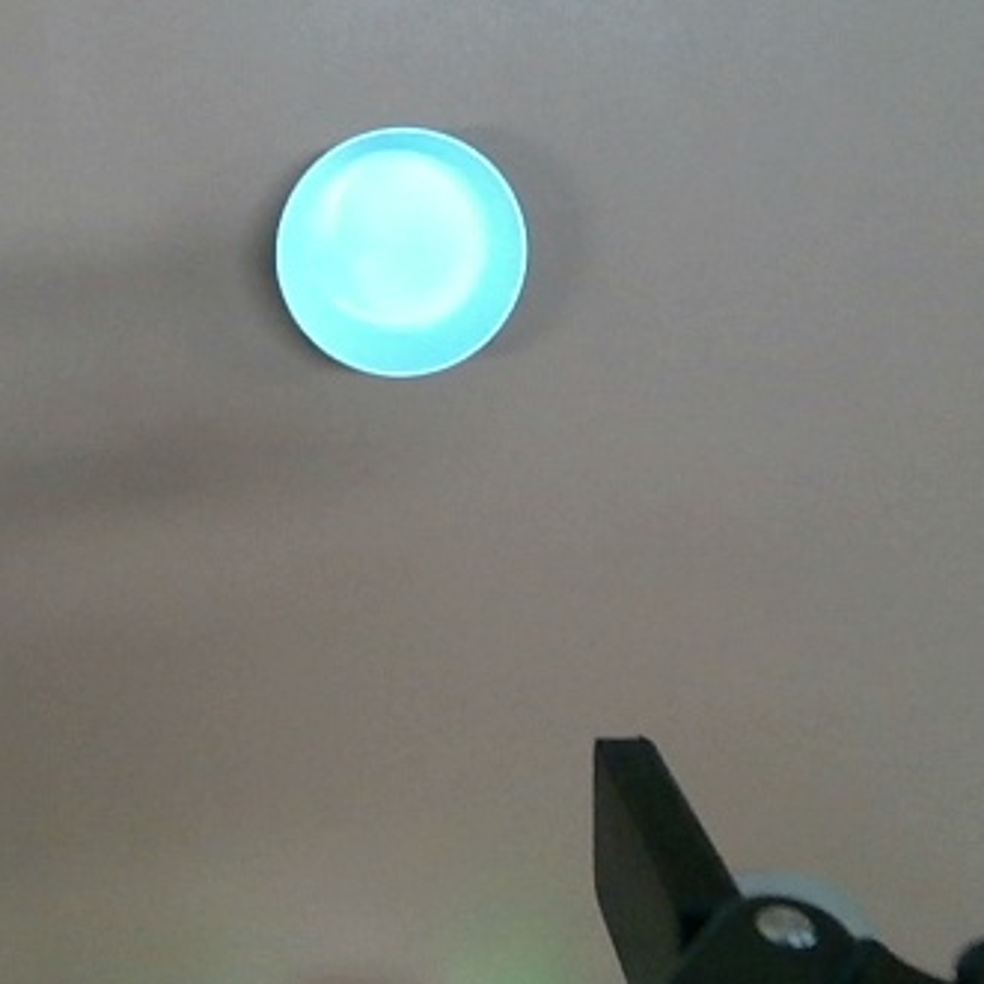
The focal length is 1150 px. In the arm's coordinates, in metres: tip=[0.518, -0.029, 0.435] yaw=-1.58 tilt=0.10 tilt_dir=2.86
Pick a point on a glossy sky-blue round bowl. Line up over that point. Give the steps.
Glossy sky-blue round bowl: at (402, 254)
Going straight down, the gripper lands at: (324, 276)
Gap right in the picture ≈ 0.040 m
Gap up in the picture ≈ 0.010 m
Picture right, in the arm's axes = (cos(yaw), sin(yaw)) = (cos(-1.58), sin(-1.58)) = (-0.009, -1.000)
Picture up, in the arm's axes = (-sin(yaw), cos(yaw)) = (1.000, -0.009)
Move = gap right · picture right + gap up · picture up = 0.040 · (-0.009, -1.000) + 0.010 · (1.000, -0.009) = (0.010, -0.040) m
New position = tip + move = (0.518, -0.029) + (0.010, -0.040) = (0.528, -0.069) m
Distance to move = √(0.010² + (-0.040)²) = 0.041 m
Already lined up (within 0.02 m)? 0.041 ≥ 0.02, so no
